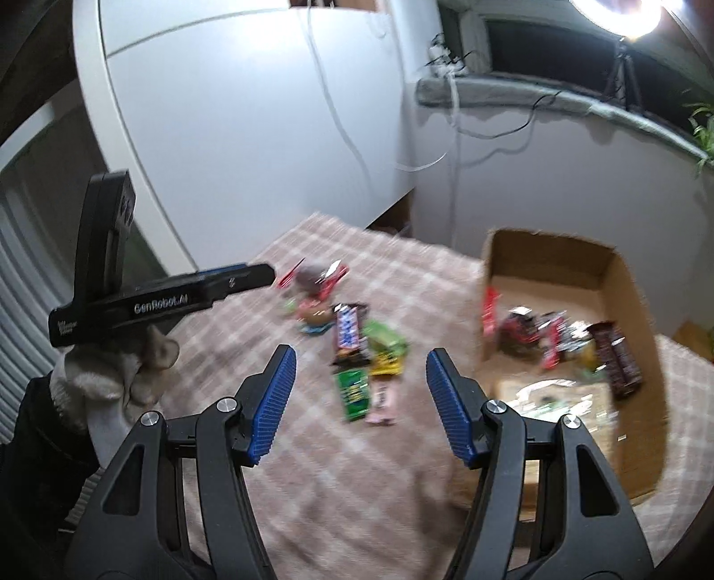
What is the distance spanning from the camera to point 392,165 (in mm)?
664

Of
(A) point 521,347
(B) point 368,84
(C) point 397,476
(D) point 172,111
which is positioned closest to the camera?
(C) point 397,476

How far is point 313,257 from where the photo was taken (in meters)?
0.392

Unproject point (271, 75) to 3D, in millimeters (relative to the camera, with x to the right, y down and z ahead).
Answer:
(-138, -329, 330)

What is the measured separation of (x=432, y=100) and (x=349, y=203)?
0.343m

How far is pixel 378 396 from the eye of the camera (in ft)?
0.731

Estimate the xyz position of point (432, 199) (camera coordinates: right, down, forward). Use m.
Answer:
(0.218, -0.244, 0.771)

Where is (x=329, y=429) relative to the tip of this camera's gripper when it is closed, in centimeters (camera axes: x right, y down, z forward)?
(-2.7, 8.9, 8.1)

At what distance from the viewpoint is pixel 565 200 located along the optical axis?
49.9cm

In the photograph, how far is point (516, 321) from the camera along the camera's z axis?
8.18 inches

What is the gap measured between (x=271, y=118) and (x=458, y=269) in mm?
363

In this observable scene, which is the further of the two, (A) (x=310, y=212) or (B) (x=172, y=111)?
(A) (x=310, y=212)

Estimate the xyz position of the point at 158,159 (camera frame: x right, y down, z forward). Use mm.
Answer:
(-259, -158, 260)

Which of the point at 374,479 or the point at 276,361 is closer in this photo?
the point at 276,361

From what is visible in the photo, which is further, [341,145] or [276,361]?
[341,145]

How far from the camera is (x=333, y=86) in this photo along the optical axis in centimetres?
42.7

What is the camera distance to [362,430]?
0.205m

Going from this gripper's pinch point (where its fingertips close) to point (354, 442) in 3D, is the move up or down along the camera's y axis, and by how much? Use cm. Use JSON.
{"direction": "down", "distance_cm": 9.5}

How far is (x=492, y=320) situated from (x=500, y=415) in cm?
17.1

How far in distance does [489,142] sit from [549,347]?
21.63 inches

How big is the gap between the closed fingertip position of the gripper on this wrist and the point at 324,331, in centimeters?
16.8

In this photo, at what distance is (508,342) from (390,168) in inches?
22.25

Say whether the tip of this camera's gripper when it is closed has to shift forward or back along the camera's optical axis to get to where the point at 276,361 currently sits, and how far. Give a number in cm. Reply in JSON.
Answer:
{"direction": "back", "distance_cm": 2.8}

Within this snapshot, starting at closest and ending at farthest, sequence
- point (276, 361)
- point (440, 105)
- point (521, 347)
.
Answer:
point (276, 361)
point (521, 347)
point (440, 105)

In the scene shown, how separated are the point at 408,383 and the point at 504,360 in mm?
91

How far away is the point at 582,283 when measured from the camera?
24.7 cm

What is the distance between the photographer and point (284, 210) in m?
0.459
